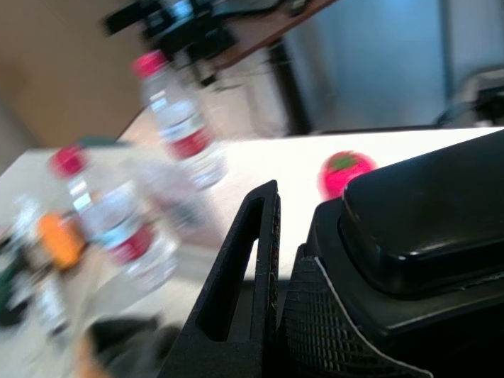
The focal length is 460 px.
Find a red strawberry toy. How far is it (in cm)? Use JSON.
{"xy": [347, 163], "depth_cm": 57.6}
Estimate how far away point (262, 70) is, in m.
1.77
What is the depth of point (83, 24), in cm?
252.5
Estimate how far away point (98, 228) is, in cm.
52.7
